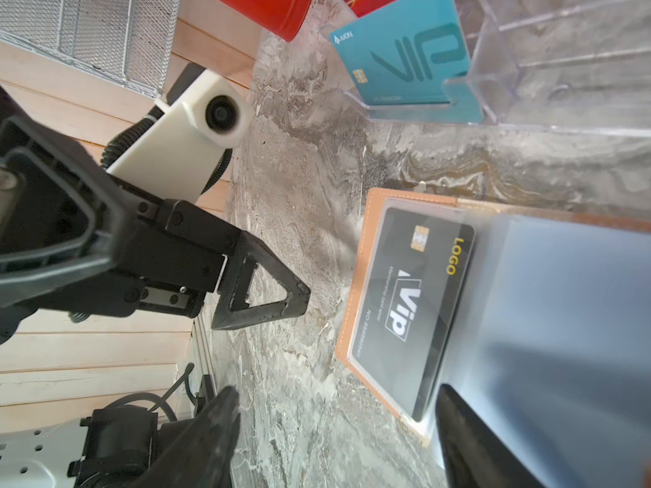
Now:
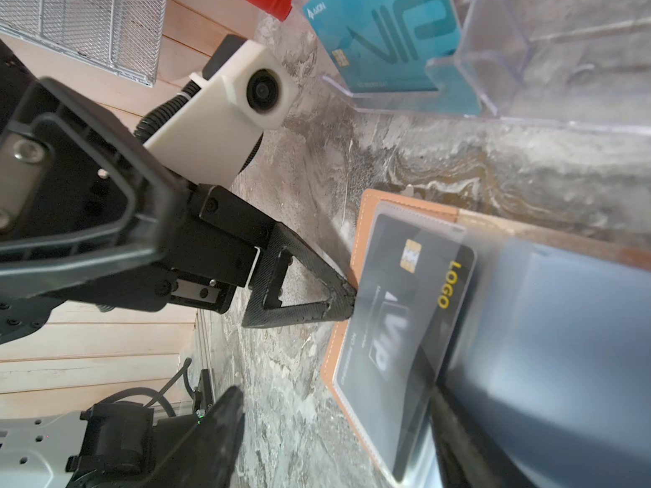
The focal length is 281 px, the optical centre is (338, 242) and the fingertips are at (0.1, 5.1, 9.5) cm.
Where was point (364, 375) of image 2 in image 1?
[380, 344]
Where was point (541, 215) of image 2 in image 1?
[533, 197]
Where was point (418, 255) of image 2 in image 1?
[427, 236]
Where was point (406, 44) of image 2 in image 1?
[423, 66]
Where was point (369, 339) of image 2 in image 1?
[385, 312]
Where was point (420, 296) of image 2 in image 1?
[431, 269]
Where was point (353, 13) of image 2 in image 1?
[377, 41]
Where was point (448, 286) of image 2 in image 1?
[454, 257]
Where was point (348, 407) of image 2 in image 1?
[368, 376]
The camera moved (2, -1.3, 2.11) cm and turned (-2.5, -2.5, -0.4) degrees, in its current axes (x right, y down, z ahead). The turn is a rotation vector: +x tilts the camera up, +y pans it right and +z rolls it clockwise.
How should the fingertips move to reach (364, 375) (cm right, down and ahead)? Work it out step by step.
Same point in image 1: (380, 344)
Lens distortion: small
With the camera's turn undone = (380, 344) rotated by (2.5, 2.5, 0.4) degrees = (391, 331)
Parallax in y = 331 - 375 = -44 px
Pixels from centre = 331 - 242 = 89 px
Depth = (focal length * move down - pixels from centre * move ahead) / parallax = (281 * (-1.3) - 89 * 2.11) / (-44) = (-365.3 - 187.79) / (-44) = -553.09 / (-44) = 12.6 cm
Right of the camera: about 1.1 cm
Down from the camera: about 5.6 cm
From the fingertips = (right, down, depth) - fingertips = (1.1, 5.6, 12.6) - (0.1, 5.1, 9.5) = (1.0, 0.5, 3.1) cm
Between the fingers? no
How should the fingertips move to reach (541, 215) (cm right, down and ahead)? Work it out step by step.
Same point in image 1: (533, 197)
Lens distortion: small
With the camera's turn undone = (533, 197) rotated by (2.5, 2.5, 0.4) degrees = (554, 184)
Parallax in y = 184 - 215 = -31 px
Pixels from centre = 184 - 242 = -58 px
Depth = (focal length * move down - pixels from centre * move ahead) / parallax = (281 * (-1.3) - (-58) * 2.11) / (-31) = (-365.3 - (-122.38)) / (-31) = -242.92 / (-31) = 7.8 cm
Right of the camera = (x - centre x) * depth / focal length = (541 - 338) * 7.8 / 281 = 5.6 cm
Down from the camera = (y - centre y) * depth / focal length = (215 - 242) * 7.8 / 281 = -0.7 cm
From the fingertips = (right, down, depth) - fingertips = (5.6, -0.7, 7.8) - (0.1, 5.1, 9.5) = (5.5, -5.8, -1.7) cm
Between the fingers? no
